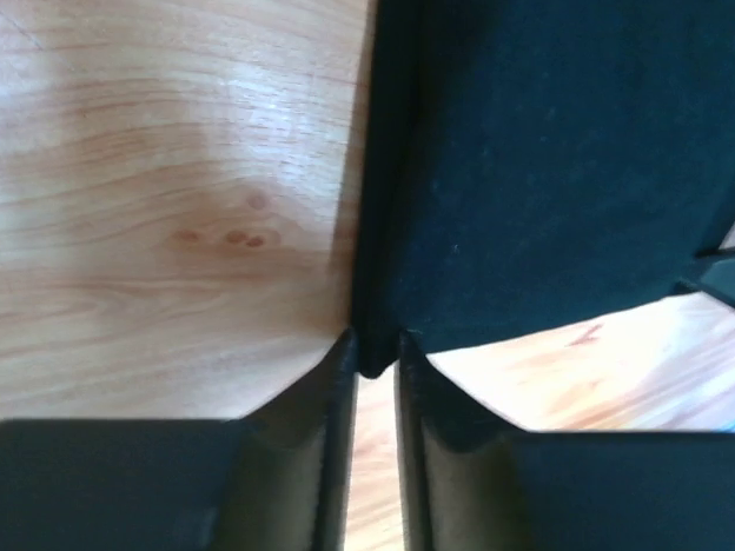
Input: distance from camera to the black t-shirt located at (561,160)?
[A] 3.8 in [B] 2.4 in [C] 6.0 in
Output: C
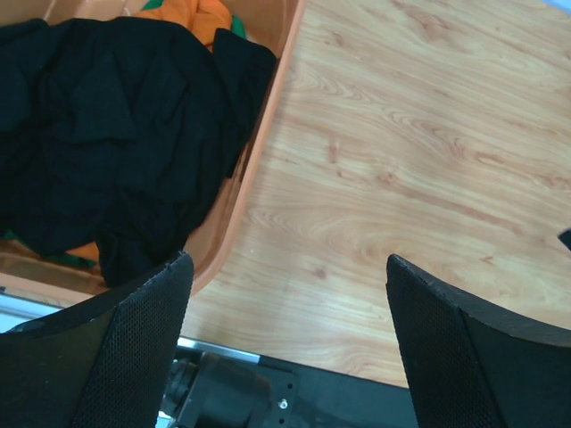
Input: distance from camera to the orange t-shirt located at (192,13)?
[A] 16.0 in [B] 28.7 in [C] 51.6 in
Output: A
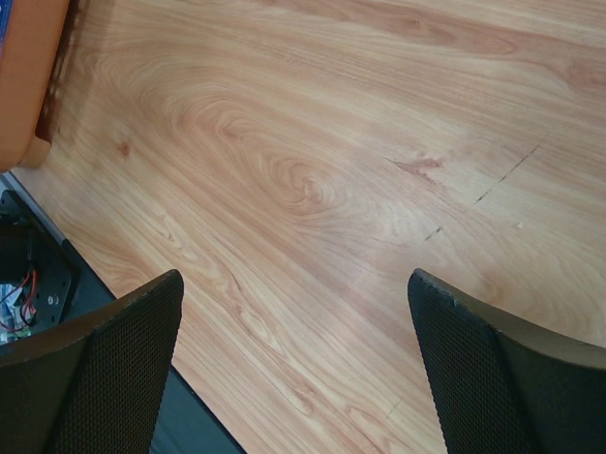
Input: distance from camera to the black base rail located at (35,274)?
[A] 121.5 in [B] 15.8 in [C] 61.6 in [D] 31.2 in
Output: B
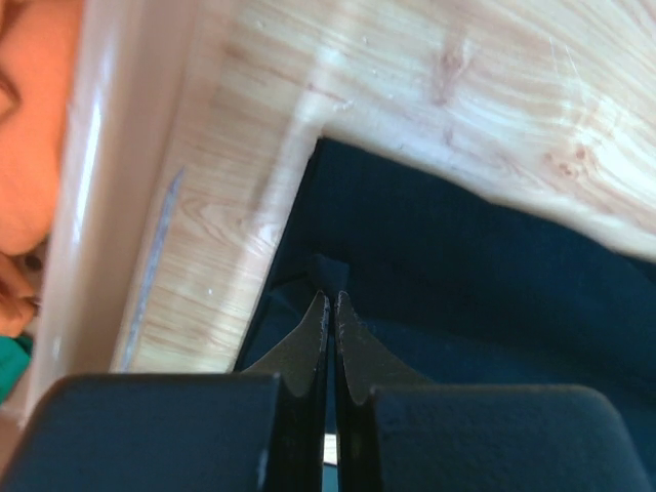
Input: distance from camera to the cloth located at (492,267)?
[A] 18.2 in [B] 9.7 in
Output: B
